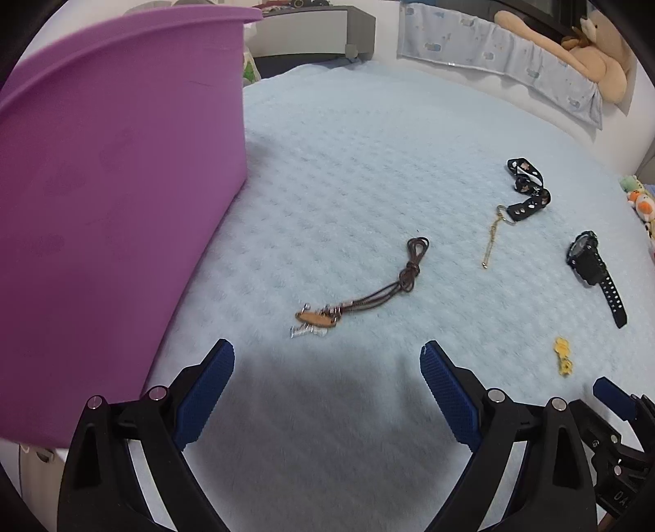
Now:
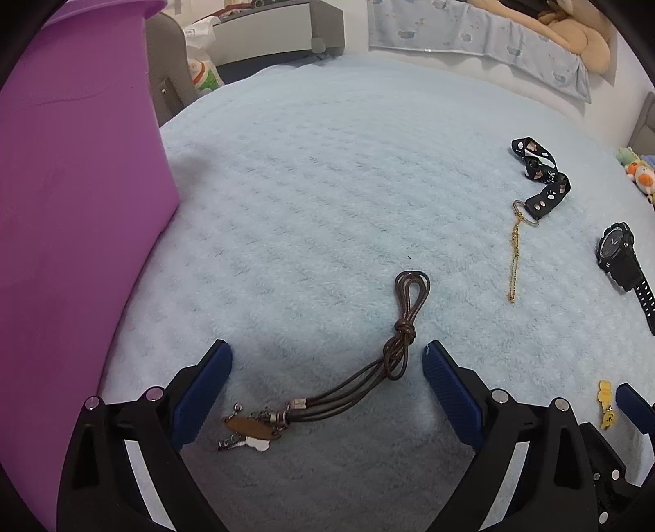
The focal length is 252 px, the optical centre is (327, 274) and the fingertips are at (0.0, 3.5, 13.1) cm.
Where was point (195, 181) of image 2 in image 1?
[258, 163]
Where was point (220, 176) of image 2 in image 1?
[280, 161]
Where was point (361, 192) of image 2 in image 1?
[386, 187]
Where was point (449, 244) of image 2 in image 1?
[443, 227]
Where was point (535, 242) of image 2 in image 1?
[509, 235]
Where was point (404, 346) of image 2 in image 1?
[412, 277]
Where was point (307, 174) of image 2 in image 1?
[348, 170]
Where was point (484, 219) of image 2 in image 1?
[472, 214]
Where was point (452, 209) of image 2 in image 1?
[448, 205]
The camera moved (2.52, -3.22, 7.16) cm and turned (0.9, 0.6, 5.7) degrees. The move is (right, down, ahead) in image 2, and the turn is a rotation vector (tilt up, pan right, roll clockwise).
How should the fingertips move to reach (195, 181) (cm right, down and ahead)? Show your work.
In image 1: (258, 163)
Lens distortion: too large to triangulate
Estimated depth ≈ 20.1 cm
Right of the camera ≈ -12.4 cm
Down from the camera ≈ -8.7 cm
From the fingertips = (right, down, depth) − fingertips = (-12.4, -8.7, 20.1) − (0.0, 3.5, 13.1) = (-12.4, -12.2, 7.0) cm
Would the fingertips close on that exact spot? no
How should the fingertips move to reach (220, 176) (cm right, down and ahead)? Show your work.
In image 1: (280, 161)
Lens distortion: too large to triangulate
Estimated depth ≈ 20.0 cm
Right of the camera ≈ -9.7 cm
Down from the camera ≈ -8.8 cm
From the fingertips = (right, down, depth) − fingertips = (-9.7, -8.8, 20.0) − (0.0, 3.5, 13.1) = (-9.7, -12.3, 6.9) cm
Would the fingertips close on that exact spot? no
